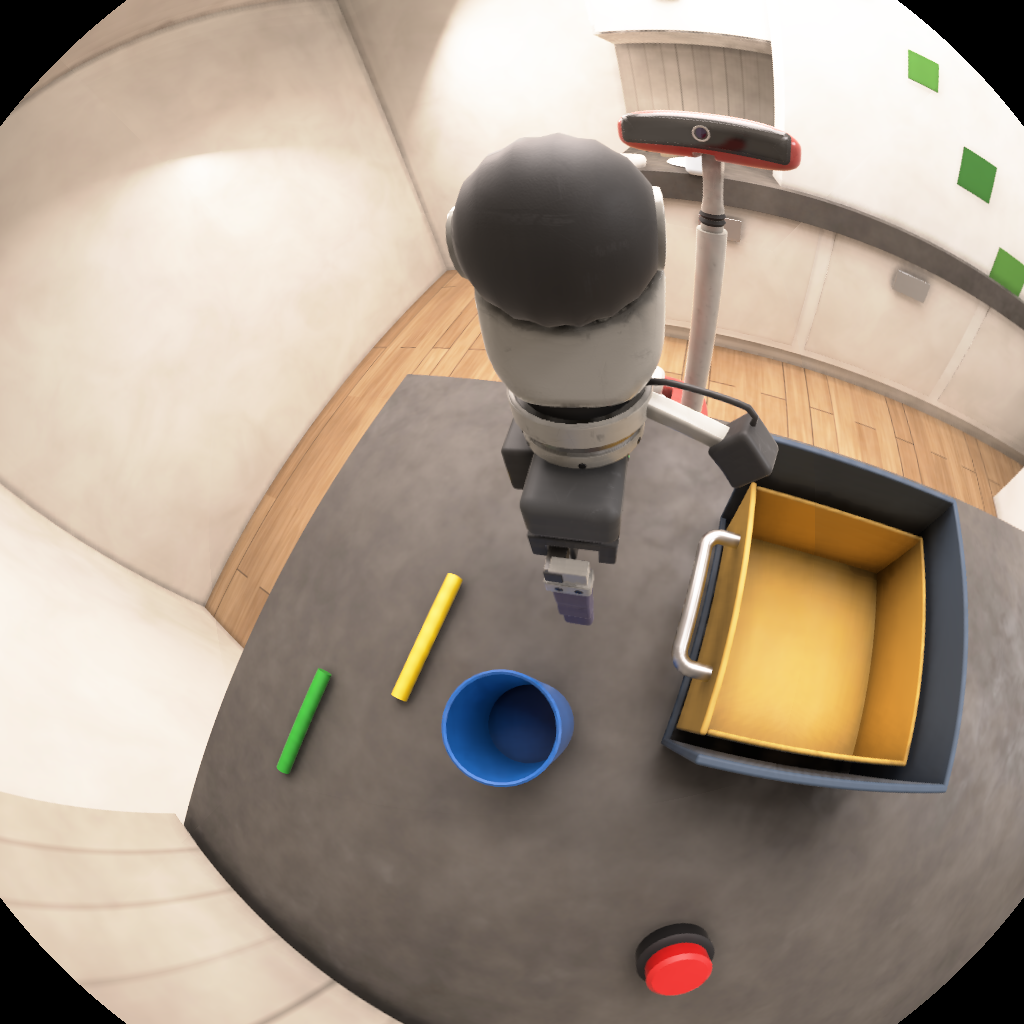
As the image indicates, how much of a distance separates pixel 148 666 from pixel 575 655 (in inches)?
44.59

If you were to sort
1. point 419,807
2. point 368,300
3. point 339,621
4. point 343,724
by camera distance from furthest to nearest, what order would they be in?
point 368,300 > point 339,621 > point 343,724 > point 419,807

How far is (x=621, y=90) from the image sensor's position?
1.095 m

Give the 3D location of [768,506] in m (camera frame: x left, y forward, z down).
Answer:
(-0.208, 0.266, -0.004)

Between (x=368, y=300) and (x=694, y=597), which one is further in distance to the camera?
(x=368, y=300)

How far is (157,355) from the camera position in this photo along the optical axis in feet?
3.611

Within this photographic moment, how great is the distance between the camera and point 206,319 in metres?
1.267

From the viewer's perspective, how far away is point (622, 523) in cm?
36.5

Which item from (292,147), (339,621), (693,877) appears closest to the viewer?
(693,877)

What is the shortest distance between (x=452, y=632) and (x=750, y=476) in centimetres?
29.0

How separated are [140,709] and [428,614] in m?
0.797

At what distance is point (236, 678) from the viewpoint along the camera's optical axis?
372 millimetres

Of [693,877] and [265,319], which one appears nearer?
[693,877]

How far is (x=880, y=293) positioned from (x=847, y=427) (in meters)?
0.655

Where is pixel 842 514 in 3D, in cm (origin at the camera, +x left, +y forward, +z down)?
(-26.1, 22.7, 0.2)

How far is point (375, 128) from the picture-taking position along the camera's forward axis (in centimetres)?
153.1

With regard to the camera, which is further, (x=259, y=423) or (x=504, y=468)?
(x=259, y=423)

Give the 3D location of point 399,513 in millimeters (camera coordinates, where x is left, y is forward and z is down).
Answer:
(130, 434, 2)

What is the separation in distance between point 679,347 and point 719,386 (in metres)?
0.328

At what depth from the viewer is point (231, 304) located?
4.452 feet

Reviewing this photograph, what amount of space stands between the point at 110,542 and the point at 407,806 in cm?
190.1

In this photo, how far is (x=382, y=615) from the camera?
375 millimetres

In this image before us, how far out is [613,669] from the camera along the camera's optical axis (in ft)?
0.989
